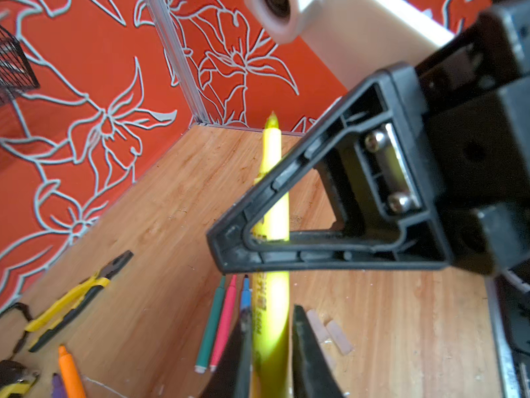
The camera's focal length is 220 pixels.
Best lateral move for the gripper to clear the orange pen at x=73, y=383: right.
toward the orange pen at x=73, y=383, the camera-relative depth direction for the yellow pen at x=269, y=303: farther
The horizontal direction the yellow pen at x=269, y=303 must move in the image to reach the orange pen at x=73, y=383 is left.
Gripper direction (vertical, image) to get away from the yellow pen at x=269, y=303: down.
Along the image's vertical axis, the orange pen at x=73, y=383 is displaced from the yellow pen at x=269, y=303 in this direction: down.
